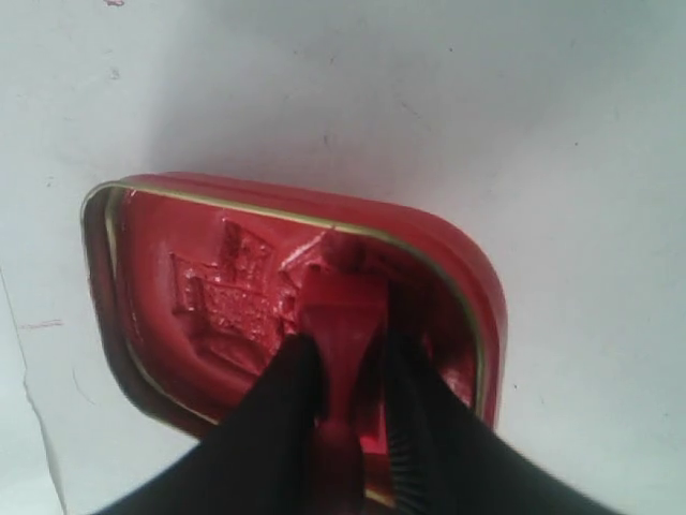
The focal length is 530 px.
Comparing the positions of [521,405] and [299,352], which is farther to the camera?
[521,405]

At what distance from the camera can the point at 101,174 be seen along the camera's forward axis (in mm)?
188

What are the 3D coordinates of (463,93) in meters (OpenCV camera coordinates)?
(0.039, -0.045, 0.171)

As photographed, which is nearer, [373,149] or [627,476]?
[373,149]

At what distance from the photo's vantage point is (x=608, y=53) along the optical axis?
164 millimetres

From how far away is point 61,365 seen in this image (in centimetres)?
21.2

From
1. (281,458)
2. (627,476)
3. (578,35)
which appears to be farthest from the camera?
(627,476)

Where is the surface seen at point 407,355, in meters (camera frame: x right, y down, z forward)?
(0.013, 0.023, 0.100)

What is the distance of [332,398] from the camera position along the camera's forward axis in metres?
0.088

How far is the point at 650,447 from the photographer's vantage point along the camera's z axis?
0.674 feet

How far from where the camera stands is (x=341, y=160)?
0.590 ft

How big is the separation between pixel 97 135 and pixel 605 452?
0.223 meters

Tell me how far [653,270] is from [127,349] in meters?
0.185

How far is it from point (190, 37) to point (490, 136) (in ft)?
0.338

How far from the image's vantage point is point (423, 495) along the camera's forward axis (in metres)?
0.063

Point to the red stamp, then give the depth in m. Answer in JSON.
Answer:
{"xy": [340, 311], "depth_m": 0.111}

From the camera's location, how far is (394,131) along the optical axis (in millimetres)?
176

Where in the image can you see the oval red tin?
(213, 290)

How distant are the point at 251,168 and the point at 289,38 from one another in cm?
4.5
